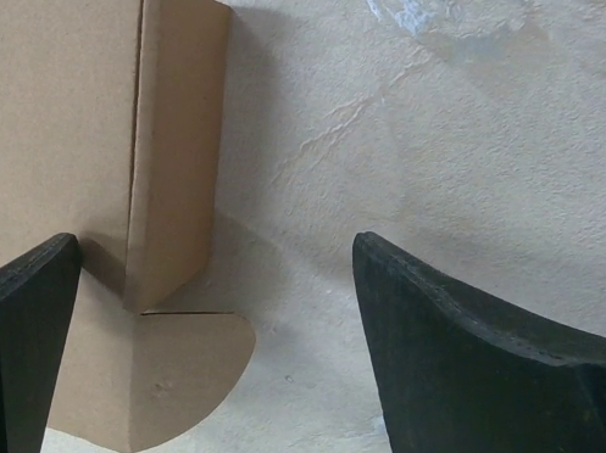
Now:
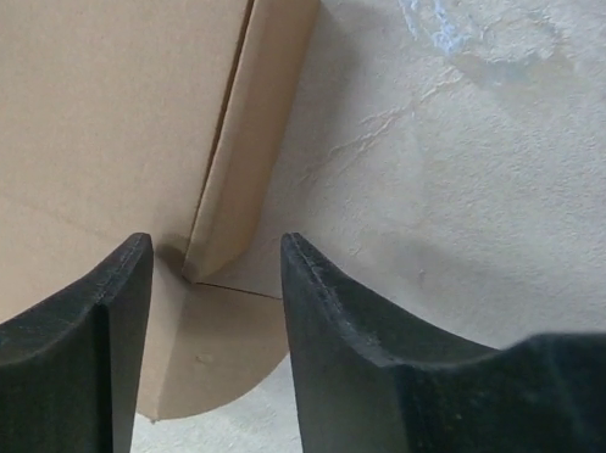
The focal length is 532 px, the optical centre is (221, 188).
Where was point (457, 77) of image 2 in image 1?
[426, 57]
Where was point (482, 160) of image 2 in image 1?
[459, 143]
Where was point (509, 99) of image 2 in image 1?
[482, 76]
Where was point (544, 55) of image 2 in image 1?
[515, 26]
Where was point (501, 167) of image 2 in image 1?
[480, 149]
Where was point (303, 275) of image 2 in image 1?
on the gripper
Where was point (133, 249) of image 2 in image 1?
on the gripper
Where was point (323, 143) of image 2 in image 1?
[293, 138]
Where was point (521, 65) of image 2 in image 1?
[492, 39]
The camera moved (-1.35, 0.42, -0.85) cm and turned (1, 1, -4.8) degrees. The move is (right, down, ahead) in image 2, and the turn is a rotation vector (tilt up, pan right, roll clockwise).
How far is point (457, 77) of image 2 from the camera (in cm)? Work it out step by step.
Same point in image 1: (426, 57)
Lens distortion: small
Corrected for the turn = (426, 57) rotated by (-1, -1, 4.8) degrees = (424, 85)
Parallax in x = 424 - 457 = -33 px
Pixels from centre = 424 - 221 = 203 px
Depth = (focal length × move right - pixels from centre × move ahead) / parallax = (532 × (-1.35) - 203 × (-0.85)) / (-33) = (-718.2 - (-172.55)) / (-33) = -545.65 / (-33) = 16.5 cm
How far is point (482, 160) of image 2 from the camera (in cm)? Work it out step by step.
Same point in image 1: (459, 143)
Lens distortion: small
Corrected for the turn = (459, 143) rotated by (-1, -1, 4.8) degrees = (450, 172)
Parallax in x = 450 - 482 = -32 px
Pixels from centre = 450 - 221 = 229 px
Depth = (focal length × move right - pixels from centre × move ahead) / parallax = (532 × (-1.35) - 229 × (-0.85)) / (-32) = (-718.2 - (-194.65)) / (-32) = -523.55 / (-32) = 16.4 cm
